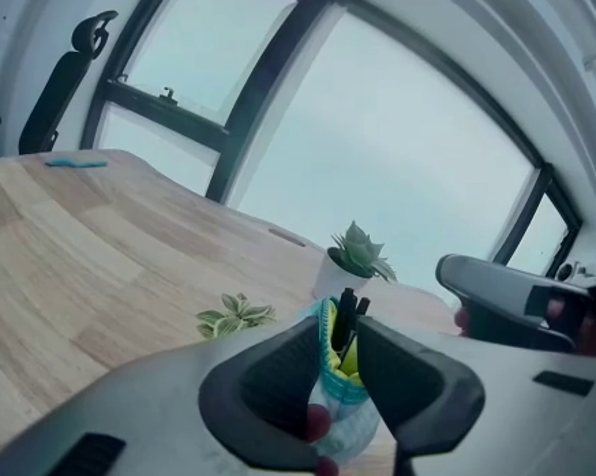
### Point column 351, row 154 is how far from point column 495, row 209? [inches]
38.4 in

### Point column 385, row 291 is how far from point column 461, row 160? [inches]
33.6 in

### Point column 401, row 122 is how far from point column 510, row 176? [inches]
32.3 in

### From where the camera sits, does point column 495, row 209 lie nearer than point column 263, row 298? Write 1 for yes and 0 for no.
0

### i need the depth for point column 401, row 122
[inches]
31.3 in

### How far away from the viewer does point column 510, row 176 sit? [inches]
31.8 in

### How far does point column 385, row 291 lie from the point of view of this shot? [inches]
23.2 in

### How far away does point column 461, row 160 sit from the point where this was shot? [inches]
32.4 in

